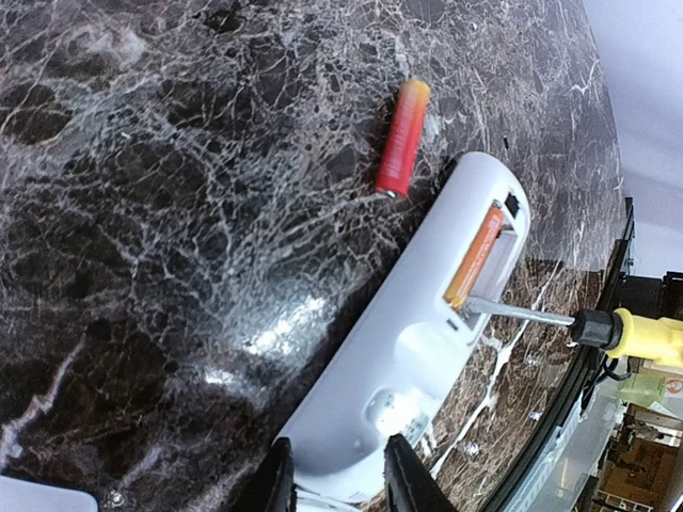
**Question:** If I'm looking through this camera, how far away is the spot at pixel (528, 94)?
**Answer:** 19.0 centimeters

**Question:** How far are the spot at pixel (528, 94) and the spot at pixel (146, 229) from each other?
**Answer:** 22.1 centimeters

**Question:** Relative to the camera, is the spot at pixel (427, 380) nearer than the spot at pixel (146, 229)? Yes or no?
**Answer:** No

